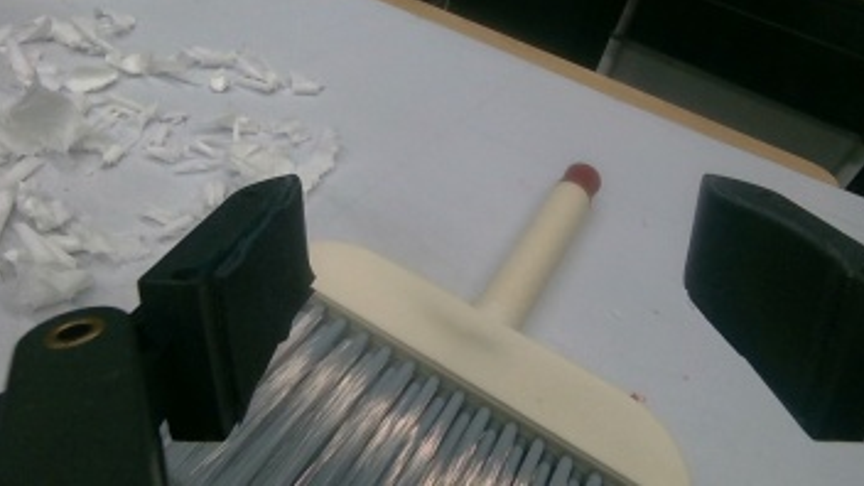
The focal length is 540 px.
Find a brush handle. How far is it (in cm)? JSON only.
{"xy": [504, 303], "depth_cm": 23.5}
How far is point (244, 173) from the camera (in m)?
0.264
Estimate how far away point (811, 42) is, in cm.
139.5
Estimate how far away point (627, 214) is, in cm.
31.8
